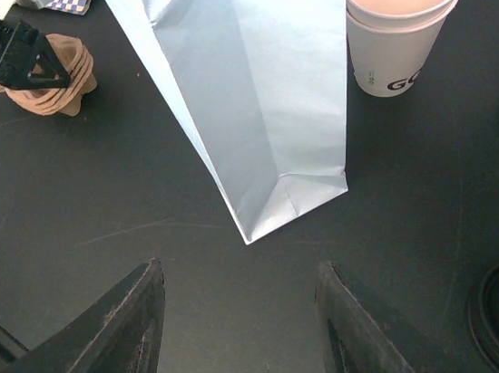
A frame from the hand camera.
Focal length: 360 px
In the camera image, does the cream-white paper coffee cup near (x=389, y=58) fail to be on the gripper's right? No
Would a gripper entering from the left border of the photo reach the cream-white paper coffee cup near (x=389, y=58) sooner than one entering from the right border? No
